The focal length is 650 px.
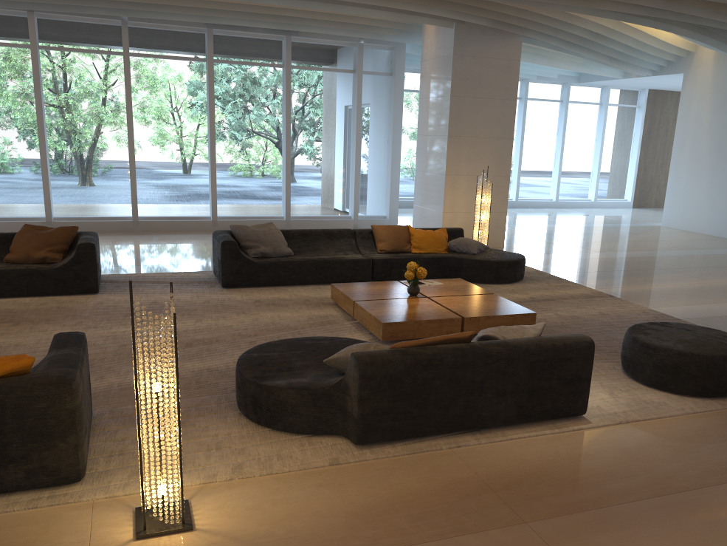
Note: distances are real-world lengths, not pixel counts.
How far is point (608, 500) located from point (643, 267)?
756 centimetres

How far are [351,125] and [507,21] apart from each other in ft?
12.6

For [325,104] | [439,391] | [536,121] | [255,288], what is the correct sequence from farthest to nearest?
1. [536,121]
2. [325,104]
3. [255,288]
4. [439,391]

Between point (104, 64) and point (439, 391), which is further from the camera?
point (104, 64)

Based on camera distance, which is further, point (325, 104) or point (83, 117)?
point (325, 104)

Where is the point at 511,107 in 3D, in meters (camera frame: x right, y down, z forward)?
(2.48, -2.77, 11.10)

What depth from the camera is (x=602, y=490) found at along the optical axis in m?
3.48

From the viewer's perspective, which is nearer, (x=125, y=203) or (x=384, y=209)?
(x=125, y=203)

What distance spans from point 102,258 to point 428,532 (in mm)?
7638

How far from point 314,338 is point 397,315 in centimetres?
129

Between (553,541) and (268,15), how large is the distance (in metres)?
10.0

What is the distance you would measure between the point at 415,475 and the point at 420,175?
8.82 metres

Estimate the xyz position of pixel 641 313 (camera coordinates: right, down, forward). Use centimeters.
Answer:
(313, 46, 726)

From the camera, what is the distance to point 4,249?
7.51 meters

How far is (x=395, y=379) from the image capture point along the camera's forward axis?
3.81 meters

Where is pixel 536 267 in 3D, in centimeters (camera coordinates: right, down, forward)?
(263, -9, 990)

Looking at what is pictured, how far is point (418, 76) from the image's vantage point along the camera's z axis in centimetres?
1730

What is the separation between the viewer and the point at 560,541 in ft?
9.89

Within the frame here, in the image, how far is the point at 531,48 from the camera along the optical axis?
14.0m

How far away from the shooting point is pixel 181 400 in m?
4.48

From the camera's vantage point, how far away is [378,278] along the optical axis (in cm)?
839

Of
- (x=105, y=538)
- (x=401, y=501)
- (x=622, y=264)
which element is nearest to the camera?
(x=105, y=538)

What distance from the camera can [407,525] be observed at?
10.2ft
